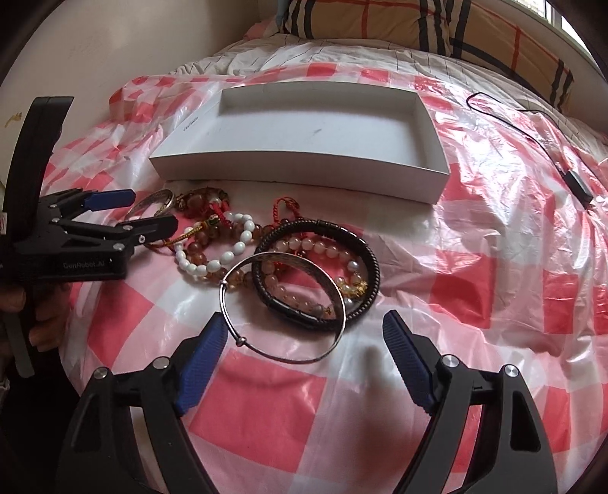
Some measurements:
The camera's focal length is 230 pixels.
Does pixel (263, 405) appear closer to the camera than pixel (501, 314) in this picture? Yes
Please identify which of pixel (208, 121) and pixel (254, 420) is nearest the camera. Pixel (254, 420)
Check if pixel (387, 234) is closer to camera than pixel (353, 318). No
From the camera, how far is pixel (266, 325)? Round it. Roughly 0.13 metres
